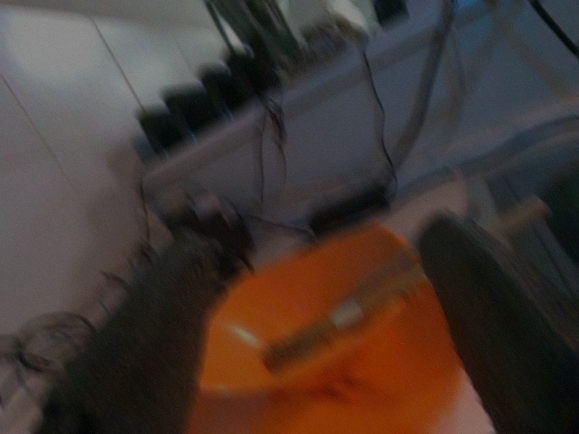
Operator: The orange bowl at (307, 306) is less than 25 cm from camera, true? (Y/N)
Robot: N
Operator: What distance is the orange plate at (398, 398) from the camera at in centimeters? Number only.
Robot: 21.2
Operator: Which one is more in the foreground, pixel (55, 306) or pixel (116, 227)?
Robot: pixel (55, 306)
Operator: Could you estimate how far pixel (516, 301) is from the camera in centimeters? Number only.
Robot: 6.5
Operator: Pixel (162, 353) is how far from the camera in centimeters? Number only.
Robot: 6.8
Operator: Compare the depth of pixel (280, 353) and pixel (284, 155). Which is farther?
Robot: pixel (284, 155)
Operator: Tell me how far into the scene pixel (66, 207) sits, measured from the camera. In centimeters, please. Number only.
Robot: 63.9
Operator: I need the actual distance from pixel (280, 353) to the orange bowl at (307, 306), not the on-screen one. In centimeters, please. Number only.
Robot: 6.3
